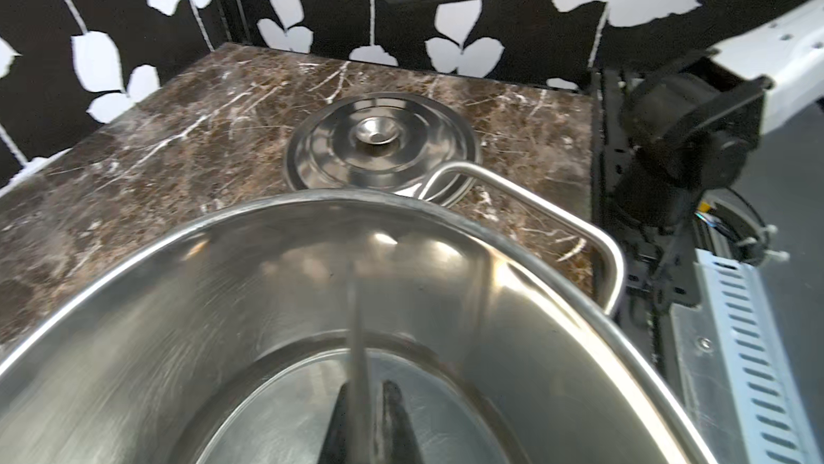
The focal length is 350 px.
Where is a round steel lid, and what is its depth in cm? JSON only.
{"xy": [378, 138], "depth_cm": 46.0}
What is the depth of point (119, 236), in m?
0.405
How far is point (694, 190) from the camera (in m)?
0.296
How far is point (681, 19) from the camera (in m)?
0.511
